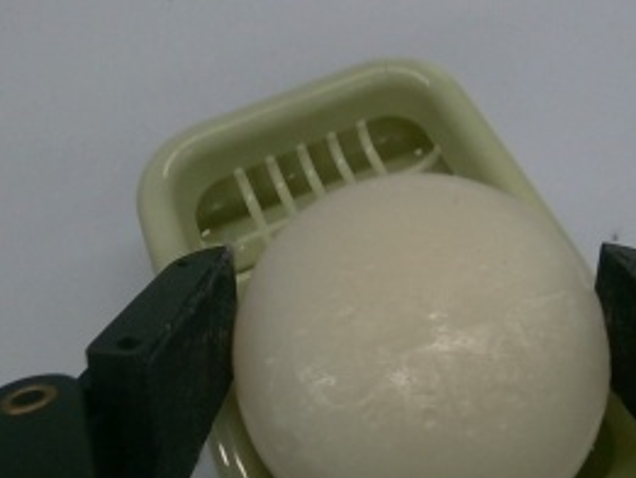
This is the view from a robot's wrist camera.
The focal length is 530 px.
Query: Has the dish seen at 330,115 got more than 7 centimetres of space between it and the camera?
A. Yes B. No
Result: A
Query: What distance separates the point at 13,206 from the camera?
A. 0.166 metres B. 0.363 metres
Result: A
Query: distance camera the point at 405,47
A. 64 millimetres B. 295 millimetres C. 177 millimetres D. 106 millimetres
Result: C
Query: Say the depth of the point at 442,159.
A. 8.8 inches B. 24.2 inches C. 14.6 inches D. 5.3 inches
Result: D
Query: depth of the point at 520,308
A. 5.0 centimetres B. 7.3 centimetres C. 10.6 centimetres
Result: B
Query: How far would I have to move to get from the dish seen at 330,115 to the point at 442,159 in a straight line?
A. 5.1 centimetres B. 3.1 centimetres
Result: B
